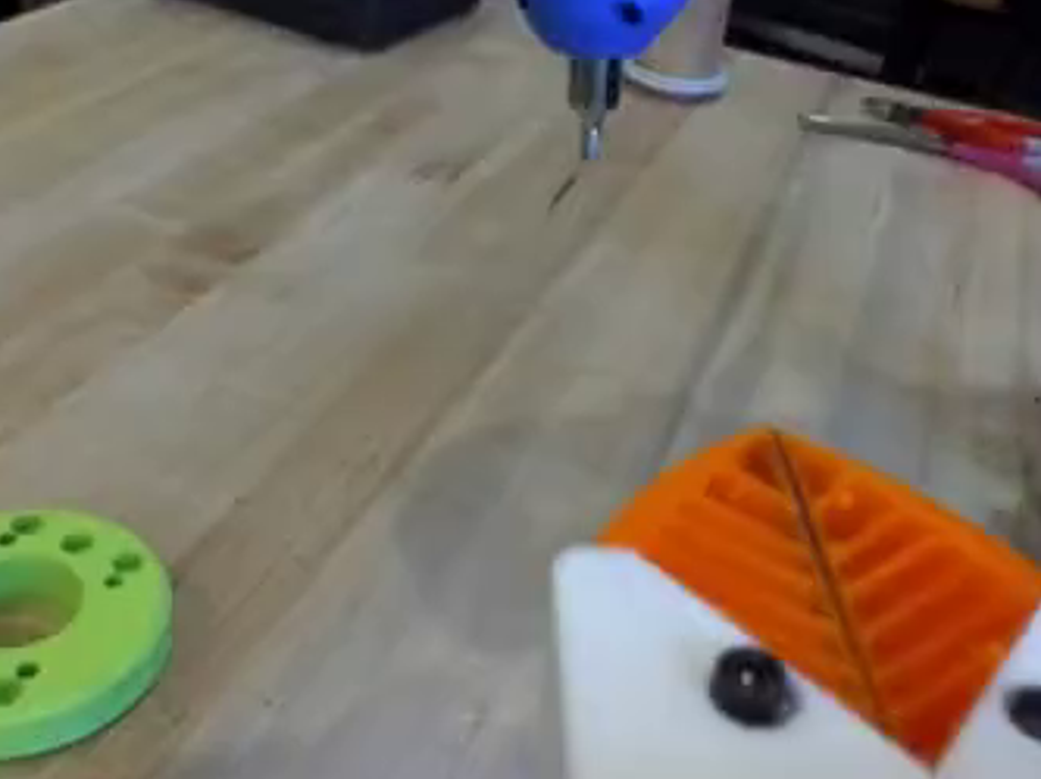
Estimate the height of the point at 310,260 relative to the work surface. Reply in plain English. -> The point at 310,260 is 0.0 cm above the work surface.
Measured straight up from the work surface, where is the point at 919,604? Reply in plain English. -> The point at 919,604 is 21.1 cm above the work surface.
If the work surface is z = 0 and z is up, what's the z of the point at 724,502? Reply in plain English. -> Relative to the work surface, the height of the point at 724,502 is 20.7 cm.
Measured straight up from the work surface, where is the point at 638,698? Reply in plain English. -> The point at 638,698 is 21.5 cm above the work surface.
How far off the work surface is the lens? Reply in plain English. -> The lens's height over the work surface is 28.2 cm.
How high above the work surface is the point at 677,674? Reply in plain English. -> Measured up from the work surface, the point at 677,674 is at 21.5 cm.
